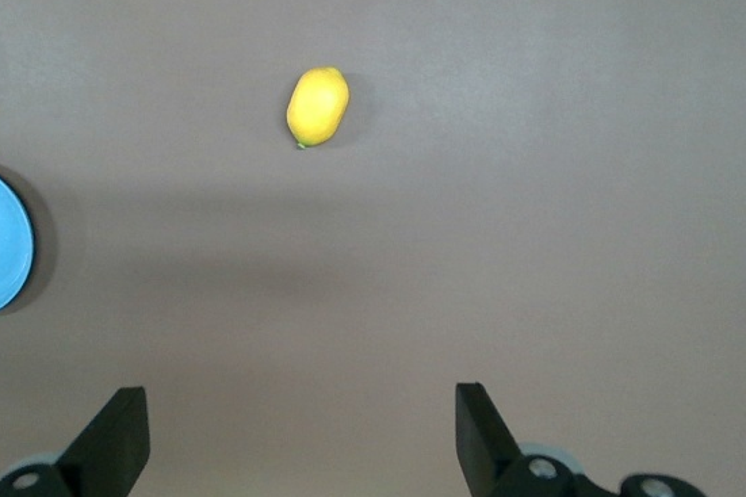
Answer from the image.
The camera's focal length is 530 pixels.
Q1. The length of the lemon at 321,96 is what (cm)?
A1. 9 centimetres

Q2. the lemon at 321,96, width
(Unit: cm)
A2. 5 centimetres

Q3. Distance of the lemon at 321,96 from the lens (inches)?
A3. 21 inches

